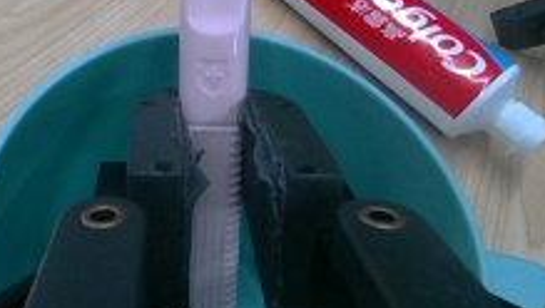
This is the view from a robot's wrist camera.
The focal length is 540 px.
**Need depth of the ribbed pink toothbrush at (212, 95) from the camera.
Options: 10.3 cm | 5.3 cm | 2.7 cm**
10.3 cm

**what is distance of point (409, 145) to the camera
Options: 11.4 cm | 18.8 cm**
11.4 cm

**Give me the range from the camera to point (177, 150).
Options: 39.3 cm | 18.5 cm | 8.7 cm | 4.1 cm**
8.7 cm

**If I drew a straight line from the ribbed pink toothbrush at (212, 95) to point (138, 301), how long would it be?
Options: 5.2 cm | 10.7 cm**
5.2 cm

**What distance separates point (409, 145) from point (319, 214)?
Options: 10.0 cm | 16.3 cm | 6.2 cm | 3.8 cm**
3.8 cm

